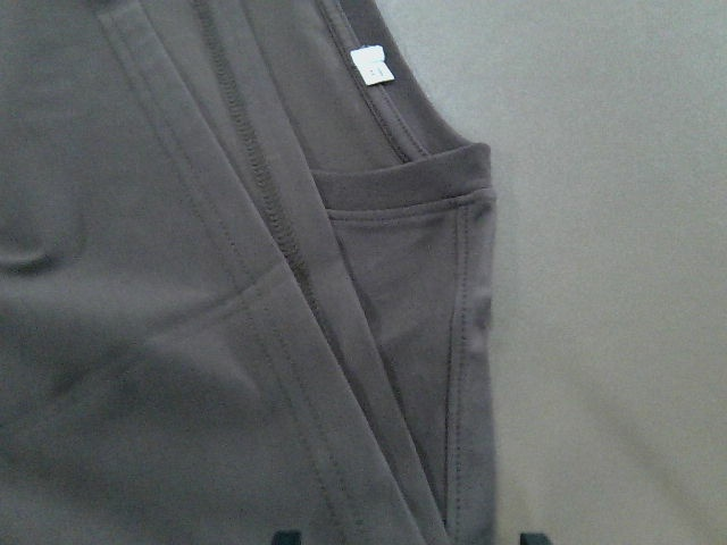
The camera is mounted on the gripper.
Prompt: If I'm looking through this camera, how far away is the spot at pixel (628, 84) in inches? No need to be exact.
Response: 8in

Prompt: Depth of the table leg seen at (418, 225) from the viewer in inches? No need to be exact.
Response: I can't see the table leg here.

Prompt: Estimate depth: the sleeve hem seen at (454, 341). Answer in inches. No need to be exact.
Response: 7in

